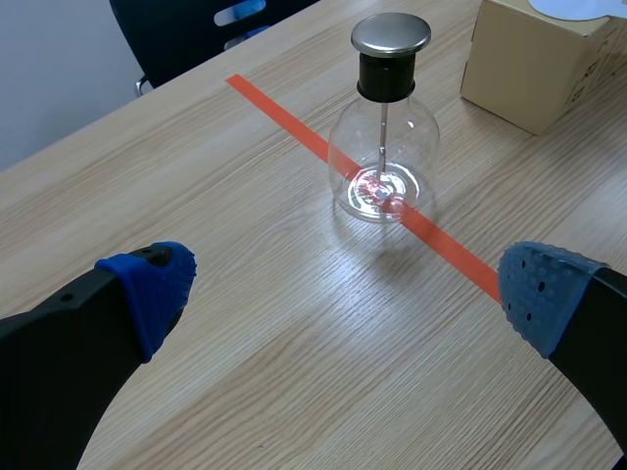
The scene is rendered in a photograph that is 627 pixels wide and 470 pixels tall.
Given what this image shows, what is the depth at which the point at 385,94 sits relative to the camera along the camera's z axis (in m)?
0.253

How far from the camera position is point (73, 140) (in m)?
0.449

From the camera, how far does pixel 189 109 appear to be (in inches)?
17.69

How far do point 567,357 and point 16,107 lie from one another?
38.18 inches

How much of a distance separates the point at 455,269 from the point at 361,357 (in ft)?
0.334

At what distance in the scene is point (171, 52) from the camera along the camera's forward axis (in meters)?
0.717

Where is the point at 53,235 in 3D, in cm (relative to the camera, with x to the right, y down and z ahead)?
(-26.1, -0.7, 37.8)

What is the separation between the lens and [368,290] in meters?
0.304

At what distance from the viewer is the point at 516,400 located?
25.0 centimetres

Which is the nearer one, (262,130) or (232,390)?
(232,390)

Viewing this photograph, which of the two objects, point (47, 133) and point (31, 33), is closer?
point (31, 33)

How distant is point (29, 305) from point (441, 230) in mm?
367

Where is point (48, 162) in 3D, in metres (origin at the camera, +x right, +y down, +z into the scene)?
(-0.307, -0.092, 0.436)

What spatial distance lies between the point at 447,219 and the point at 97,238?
0.325 metres

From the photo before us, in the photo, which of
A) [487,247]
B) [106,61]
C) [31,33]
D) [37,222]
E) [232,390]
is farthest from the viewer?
[106,61]

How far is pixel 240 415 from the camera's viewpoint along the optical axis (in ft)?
0.885

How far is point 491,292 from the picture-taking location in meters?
0.289

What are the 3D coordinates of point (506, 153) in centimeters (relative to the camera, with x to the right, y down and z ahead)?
(17.6, -8.2, 35.5)

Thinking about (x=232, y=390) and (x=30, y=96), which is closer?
(x=232, y=390)

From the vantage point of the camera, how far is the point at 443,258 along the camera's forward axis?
1.014ft

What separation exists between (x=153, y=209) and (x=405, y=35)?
0.907ft

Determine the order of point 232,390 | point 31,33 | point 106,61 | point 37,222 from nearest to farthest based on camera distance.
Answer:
1. point 232,390
2. point 37,222
3. point 31,33
4. point 106,61

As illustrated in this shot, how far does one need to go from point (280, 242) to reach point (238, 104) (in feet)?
0.651
